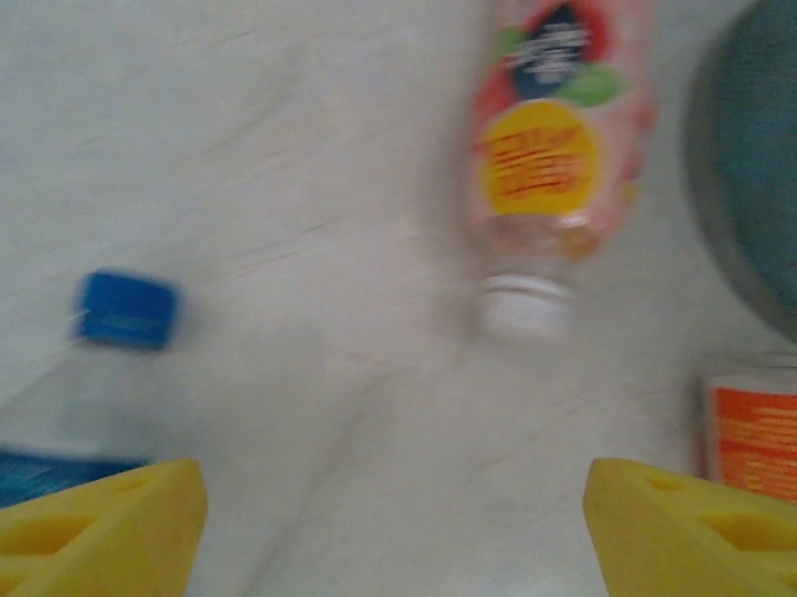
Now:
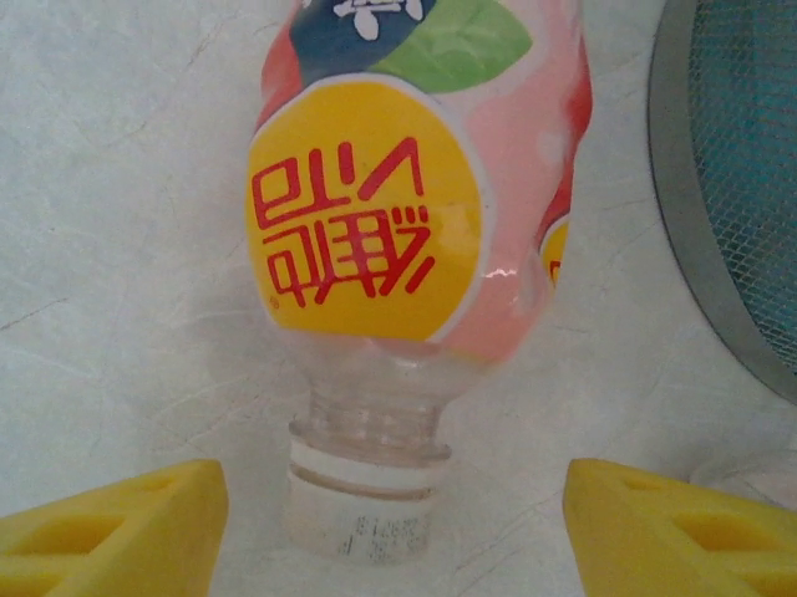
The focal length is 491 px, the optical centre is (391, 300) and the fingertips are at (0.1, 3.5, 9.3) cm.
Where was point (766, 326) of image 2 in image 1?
[763, 277]
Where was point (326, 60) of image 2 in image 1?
[525, 91]
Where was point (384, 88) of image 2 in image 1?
[554, 105]
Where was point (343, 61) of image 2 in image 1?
[533, 92]
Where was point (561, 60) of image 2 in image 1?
[636, 97]
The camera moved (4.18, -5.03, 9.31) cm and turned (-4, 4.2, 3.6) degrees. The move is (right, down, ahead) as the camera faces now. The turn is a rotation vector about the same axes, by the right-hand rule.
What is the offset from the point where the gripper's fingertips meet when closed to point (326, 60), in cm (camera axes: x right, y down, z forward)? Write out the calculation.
In image 1: (525, 91)
Lens distortion: small
With the camera's turn undone = (525, 91) rotated by (4, -4.2, -3.6) degrees = (476, 46)
Shift in x = 476 - 326 = 150 px
Pixels from centre = 476 - 391 = 85 px
Depth = (focal length * move right - pixels from centre * move ahead) / shift = (491 * 4.18 - 85 * 9.31) / 150 = (2052.38 - 791.35) / 150 = 1261.03 / 150 = 8.4 cm
Right of the camera = (x - centre x) * depth / focal length = (326 - 391) * 8.4 / 491 = -1.1 cm
Down from the camera = (y - centre y) * depth / focal length = (60 - 300) * 8.4 / 491 = -4.1 cm
Offset = (right, down, depth) - fingertips = (-1.1, -4.1, 8.4) - (0.1, 3.5, 9.3) = (-1.2, -7.6, -0.9) cm
Would closing now pinch that exact spot? no
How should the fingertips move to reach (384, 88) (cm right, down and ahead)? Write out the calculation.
In image 1: (554, 105)
Lens distortion: small
With the camera's turn undone = (554, 105) rotated by (4, -4.2, -3.6) degrees = (506, 60)
Shift in x = 506 - 384 = 122 px
Pixels from centre = 506 - 391 = 115 px
Depth = (focal length * move right - pixels from centre * move ahead) / shift = (491 * 4.18 - 115 * 9.31) / 122 = (2052.38 - 1070.65) / 122 = 981.73 / 122 = 8.0 cm
Right of the camera = (x - centre x) * depth / focal length = (384 - 391) * 8.0 / 491 = -0.1 cm
Down from the camera = (y - centre y) * depth / focal length = (88 - 300) * 8.0 / 491 = -3.5 cm
Offset = (right, down, depth) - fingertips = (-0.1, -3.5, 8.0) - (0.1, 3.5, 9.3) = (-0.2, -7.0, -1.3) cm
Would closing now pinch that exact spot? no
